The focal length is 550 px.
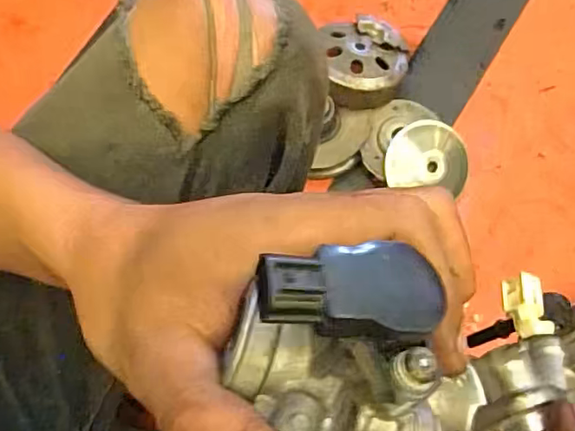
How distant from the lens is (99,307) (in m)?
0.179

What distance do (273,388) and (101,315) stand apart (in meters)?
0.063

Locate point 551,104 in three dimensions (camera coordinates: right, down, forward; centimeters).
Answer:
(36.2, -15.2, 73.1)

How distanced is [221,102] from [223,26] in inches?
1.49

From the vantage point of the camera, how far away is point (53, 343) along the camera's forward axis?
40.2cm

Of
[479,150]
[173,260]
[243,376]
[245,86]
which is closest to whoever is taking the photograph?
[243,376]

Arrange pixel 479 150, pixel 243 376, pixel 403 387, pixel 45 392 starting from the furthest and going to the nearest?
pixel 479 150 > pixel 45 392 > pixel 243 376 > pixel 403 387

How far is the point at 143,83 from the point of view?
0.297m

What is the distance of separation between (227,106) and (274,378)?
183 millimetres

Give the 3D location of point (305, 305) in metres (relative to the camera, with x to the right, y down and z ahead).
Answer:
(0.004, 0.019, 0.117)

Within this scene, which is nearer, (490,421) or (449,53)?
(490,421)

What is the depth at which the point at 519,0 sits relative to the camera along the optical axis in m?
0.787

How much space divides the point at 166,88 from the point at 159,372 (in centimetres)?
18.0

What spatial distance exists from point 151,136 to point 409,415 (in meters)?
0.221

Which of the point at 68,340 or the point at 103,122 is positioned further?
the point at 68,340

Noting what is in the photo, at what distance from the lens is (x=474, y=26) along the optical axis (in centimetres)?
78.1

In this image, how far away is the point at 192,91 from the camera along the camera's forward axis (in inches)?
11.62

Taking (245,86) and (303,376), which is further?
(245,86)

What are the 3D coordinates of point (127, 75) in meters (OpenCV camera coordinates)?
(-0.081, -0.071, 0.299)

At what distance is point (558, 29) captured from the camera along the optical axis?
0.766 meters

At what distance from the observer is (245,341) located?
143 mm

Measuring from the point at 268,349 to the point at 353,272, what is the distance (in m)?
0.036

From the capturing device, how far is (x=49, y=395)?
39.7 centimetres
